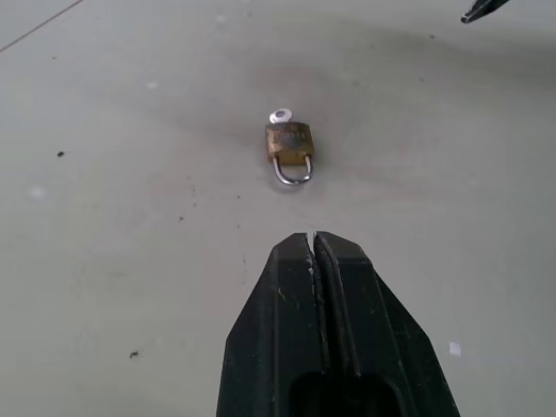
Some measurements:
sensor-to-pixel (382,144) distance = 23 cm
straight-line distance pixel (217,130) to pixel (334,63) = 10 cm
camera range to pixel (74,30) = 28 cm
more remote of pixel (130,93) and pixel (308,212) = pixel (130,93)
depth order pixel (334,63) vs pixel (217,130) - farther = pixel (334,63)
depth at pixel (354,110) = 25 cm
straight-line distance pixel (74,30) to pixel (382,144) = 22 cm
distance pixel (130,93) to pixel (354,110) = 13 cm
